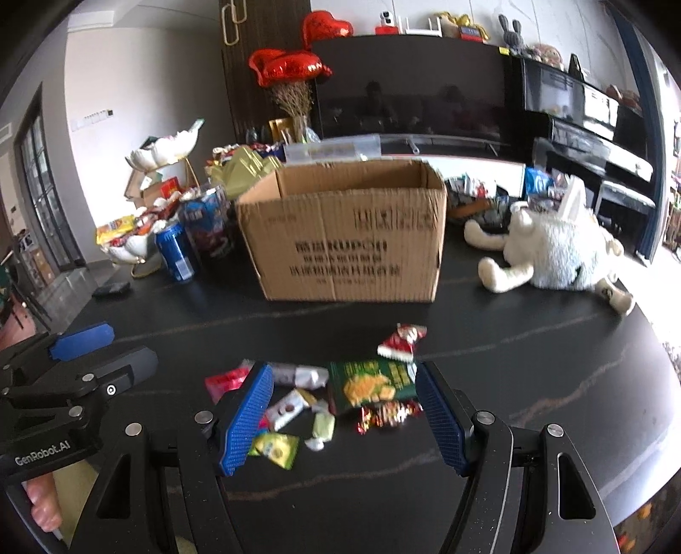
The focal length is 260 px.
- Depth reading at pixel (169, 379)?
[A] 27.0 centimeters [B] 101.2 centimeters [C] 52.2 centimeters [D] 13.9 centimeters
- A
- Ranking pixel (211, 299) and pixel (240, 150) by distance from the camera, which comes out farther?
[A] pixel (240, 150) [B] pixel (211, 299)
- A
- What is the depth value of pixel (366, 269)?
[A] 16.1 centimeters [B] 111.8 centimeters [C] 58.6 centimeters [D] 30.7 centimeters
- D
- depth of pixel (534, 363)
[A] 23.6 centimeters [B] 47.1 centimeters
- A
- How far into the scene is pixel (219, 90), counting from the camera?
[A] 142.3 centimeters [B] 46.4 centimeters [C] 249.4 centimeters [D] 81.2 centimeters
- C
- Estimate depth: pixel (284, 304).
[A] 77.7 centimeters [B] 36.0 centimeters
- B
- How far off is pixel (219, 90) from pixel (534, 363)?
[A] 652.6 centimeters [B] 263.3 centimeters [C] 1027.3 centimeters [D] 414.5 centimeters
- D
